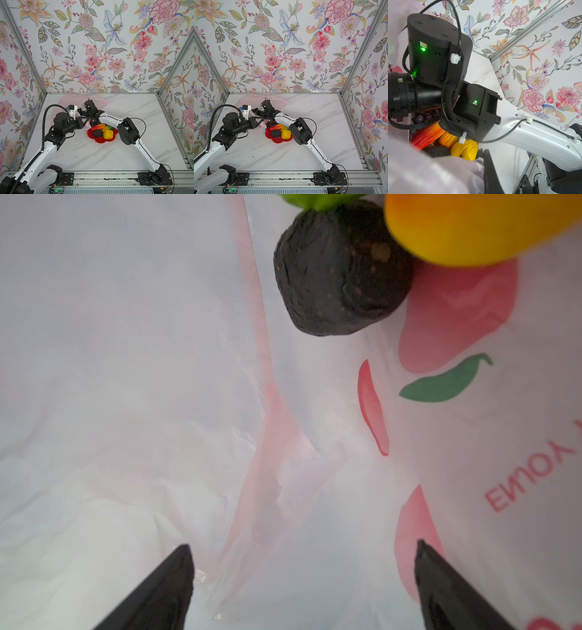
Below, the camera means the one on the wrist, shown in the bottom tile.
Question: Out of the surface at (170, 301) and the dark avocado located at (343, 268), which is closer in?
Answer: dark avocado located at (343, 268)

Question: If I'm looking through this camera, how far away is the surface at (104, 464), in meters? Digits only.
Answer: 0.438

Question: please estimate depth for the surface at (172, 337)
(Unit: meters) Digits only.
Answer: 0.393

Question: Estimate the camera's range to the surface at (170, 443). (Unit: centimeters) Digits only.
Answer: 44.3

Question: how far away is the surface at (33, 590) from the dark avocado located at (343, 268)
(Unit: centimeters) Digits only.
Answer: 66.8

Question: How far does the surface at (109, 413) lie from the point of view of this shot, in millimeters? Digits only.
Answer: 414

